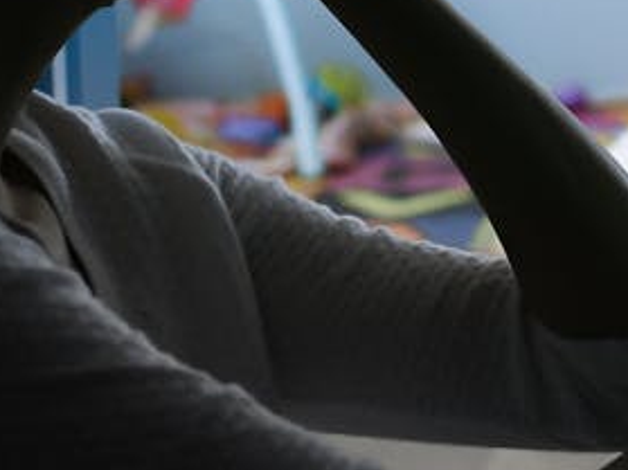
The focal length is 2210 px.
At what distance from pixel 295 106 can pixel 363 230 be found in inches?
101

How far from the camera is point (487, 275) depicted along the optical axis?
1.02 metres

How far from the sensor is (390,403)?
104 cm

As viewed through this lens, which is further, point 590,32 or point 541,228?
point 590,32

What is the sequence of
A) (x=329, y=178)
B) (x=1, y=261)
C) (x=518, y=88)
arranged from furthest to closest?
(x=329, y=178), (x=518, y=88), (x=1, y=261)

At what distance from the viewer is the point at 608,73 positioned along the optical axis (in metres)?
4.09

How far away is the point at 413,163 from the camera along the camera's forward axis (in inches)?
143

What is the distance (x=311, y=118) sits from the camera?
3638mm

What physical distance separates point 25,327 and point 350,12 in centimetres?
32

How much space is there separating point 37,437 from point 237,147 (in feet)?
10.2

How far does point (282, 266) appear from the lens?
3.34 ft

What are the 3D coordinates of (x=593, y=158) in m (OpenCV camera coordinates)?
(0.12, -0.03, 0.95)

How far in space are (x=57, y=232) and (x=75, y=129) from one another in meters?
0.07

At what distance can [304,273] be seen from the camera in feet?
3.35

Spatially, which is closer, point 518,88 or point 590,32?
point 518,88

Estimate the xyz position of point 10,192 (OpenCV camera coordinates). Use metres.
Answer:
(-0.12, -0.02, 0.90)

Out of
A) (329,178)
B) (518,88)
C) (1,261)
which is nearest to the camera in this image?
(1,261)

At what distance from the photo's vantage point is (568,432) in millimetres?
1007

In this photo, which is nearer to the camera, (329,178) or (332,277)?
(332,277)

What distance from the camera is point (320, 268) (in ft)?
3.35

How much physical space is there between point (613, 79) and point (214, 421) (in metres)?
3.47

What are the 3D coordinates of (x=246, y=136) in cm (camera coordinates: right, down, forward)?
(-12, -17, 380)

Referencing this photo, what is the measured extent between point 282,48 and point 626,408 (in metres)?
2.67
